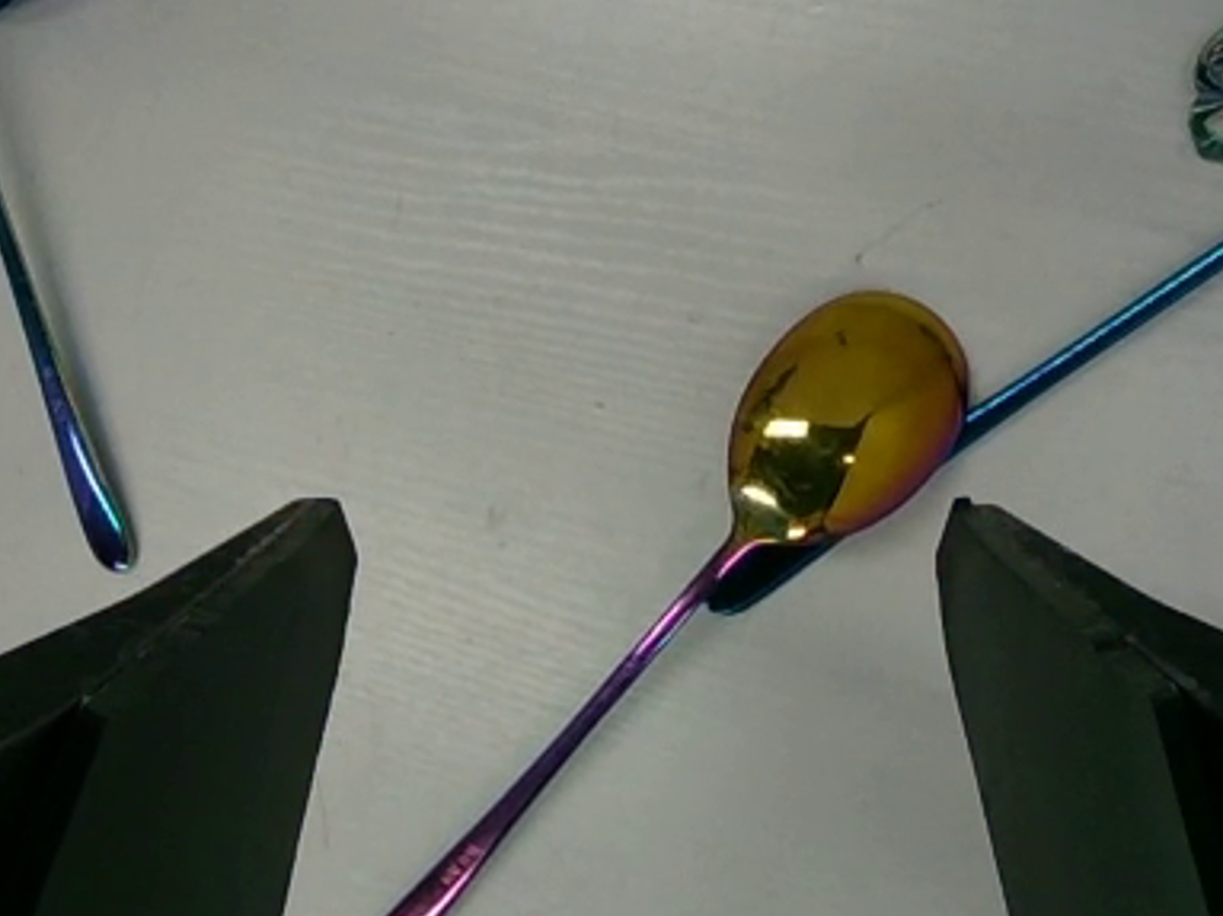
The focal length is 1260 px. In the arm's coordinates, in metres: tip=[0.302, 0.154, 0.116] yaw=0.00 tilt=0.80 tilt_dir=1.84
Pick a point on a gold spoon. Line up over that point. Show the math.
Gold spoon: at (847, 416)
Going straight down, the gripper lands at: (781, 410)
Offset right in the picture ≈ 0.013 m
Offset up in the picture ≈ -0.001 m
Picture right, in the arm's axes = (cos(yaw), sin(yaw)) = (cos(0.00), sin(0.00)) = (1.000, 0.000)
Picture up, in the arm's axes = (-sin(yaw), cos(yaw)) = (0.000, 1.000)
Move = offset right * picture right + offset up * picture up = 0.013 * (1.000, 0.000) + (-0.001) * (0.000, 1.000) = (0.013, -0.001) m
Target = tip + move = (0.302, 0.154) + (0.013, -0.001) = (0.315, 0.153) m
Distance to move = sqrt(0.013^2 + (-0.001)^2) = 0.013 m
Lined up before moving (within 0.02 m)? 0.013 < 0.02, so yes
